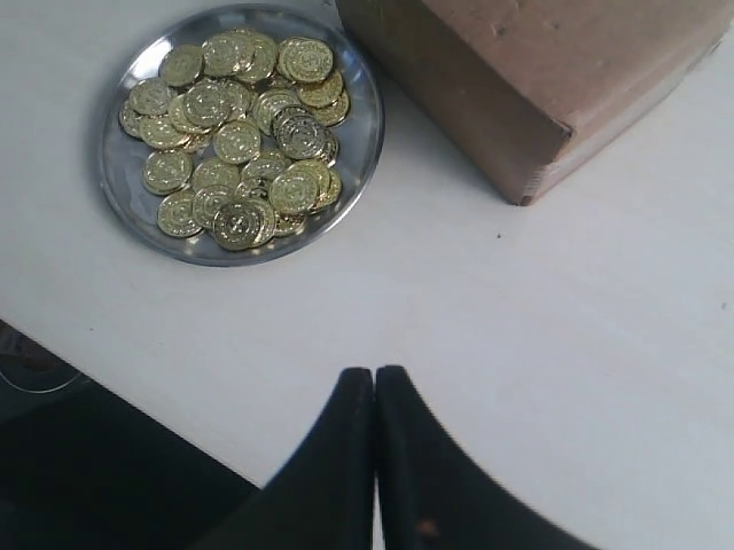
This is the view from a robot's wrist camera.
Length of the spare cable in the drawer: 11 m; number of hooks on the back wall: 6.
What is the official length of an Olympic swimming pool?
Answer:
An Olympic swimming pool is 50 metres long.
Need the closer of the spot at pixel <462, 56> and the spot at pixel <190, 272> to the camera.
Answer:
The spot at pixel <462, 56>.
Measure the straight-line distance from the spot at pixel <392, 65> to the plate @ <362, 149>.
Answer:
About 6.2 cm.
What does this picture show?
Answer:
A round metal plate of gold-coloured coins sits on a white surface near a brown cardboard box, with a dark gripper at the bottom edge.
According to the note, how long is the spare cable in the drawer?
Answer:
The spare cable in the drawer is 11 m long.
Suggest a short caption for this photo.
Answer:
Gold coins on a metal plate
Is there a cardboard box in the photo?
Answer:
Yes, there is.
Work out which of the spot at pixel <313, 433> and the plate @ <362, 149> is closer to the camera.
Answer:
The spot at pixel <313, 433>.
